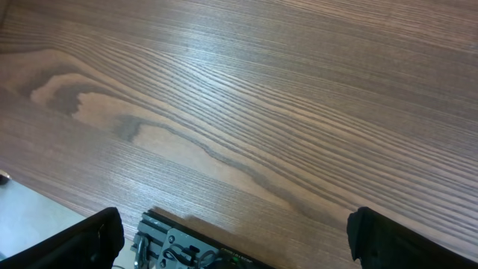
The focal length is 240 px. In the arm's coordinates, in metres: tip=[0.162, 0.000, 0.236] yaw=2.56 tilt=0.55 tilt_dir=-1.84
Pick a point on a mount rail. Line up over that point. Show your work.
Mount rail: pixel (187, 245)
Spot straight below the gripper: (271, 170)
Offset right in the picture: about -0.115 m
Offset up in the picture: about -0.105 m
Picture right, in the arm's axes = (cos(yaw), sin(yaw)) = (cos(2.56), sin(2.56)) = (-0.836, 0.549)
Picture up, in the arm's axes = (-sin(yaw), cos(yaw)) = (-0.549, -0.836)
Move = offset right * picture right + offset up * picture up = -0.115 * (-0.836, 0.549) + (-0.105) * (-0.549, -0.836) = (0.154, 0.025) m
Goal = tip + move = (0.162, 0.000) + (0.154, 0.025) = (0.316, 0.025) m
Distance to move = sqrt(0.154^2 + 0.025^2) = 0.156 m
Lined up already (within 0.02 m)? 0.156 >= 0.02, so no
